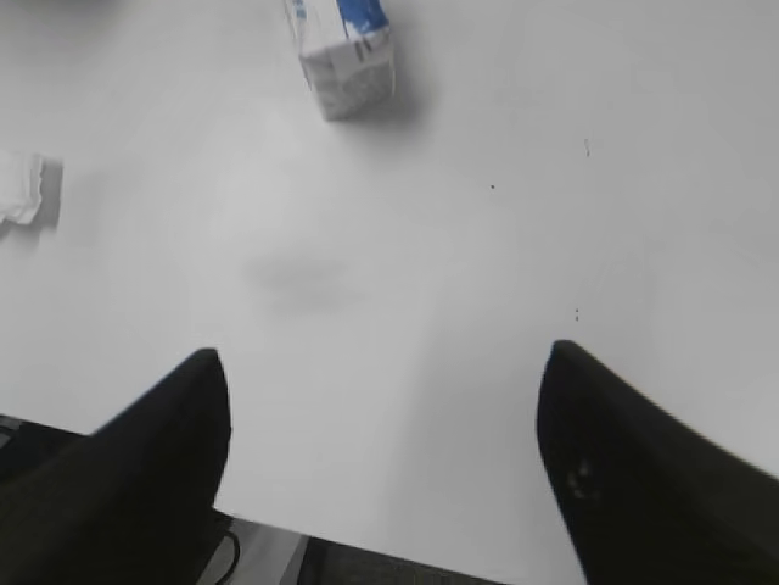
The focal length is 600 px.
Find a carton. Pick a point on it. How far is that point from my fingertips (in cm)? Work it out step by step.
Where the fingertips would meet: at (386, 395), depth ≈ 12.1 cm
Carton: at (346, 49), depth ≈ 21.9 cm
Ahead = object depth - fingertip depth = 21.9 - 12.1 = 9.8 cm
Right of the fingertips ≈ -1.6 cm
Down from the fingertips ≈ -10.6 cm
Distance = sqrt(ahead^2 + right^2 + down^2) = sqrt(9.8^2 + (-1.6)^2 + (-10.6)^2) = 14.5 cm
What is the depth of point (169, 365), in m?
0.321
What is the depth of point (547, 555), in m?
0.323
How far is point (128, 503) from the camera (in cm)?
7.8
